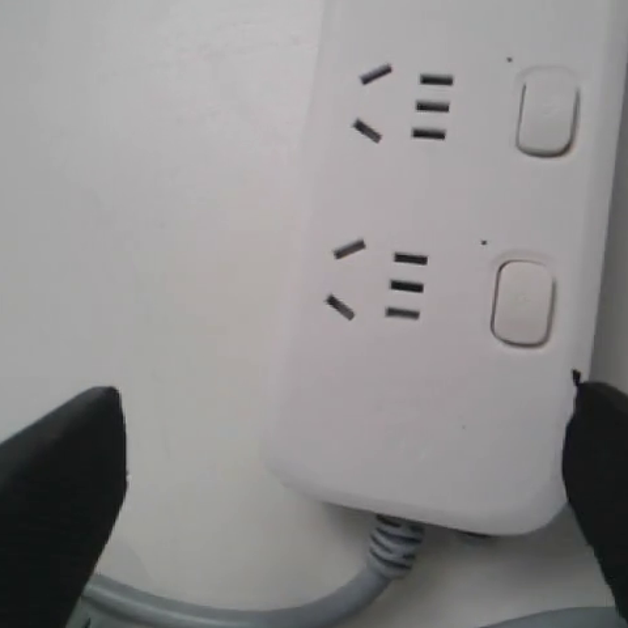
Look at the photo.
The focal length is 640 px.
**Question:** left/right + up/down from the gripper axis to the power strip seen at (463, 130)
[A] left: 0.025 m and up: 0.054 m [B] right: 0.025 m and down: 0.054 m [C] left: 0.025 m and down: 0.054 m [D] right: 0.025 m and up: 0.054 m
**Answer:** D

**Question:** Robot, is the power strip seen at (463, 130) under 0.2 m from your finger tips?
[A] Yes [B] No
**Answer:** A

